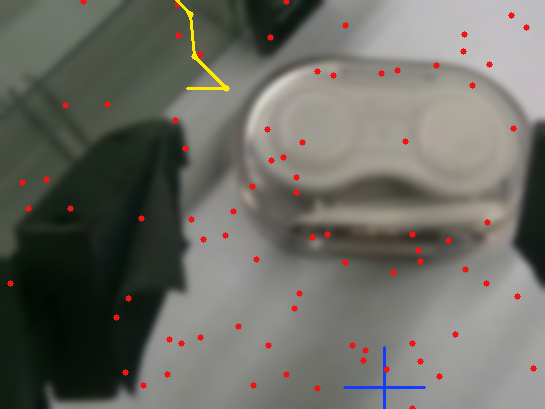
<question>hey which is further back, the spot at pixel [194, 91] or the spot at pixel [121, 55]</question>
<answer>The spot at pixel [194, 91] sits farther back.</answer>
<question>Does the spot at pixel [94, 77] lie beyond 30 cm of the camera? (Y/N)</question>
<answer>N</answer>
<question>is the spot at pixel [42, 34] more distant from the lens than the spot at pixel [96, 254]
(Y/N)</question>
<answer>Y</answer>
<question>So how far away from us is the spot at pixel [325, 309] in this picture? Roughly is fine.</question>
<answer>I'd say 13 cm.</answer>
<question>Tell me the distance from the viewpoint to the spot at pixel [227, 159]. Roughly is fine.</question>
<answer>Somewhere near 14 cm.</answer>
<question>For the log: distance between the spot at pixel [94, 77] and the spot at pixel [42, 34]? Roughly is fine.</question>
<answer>Close to 5 cm.</answer>
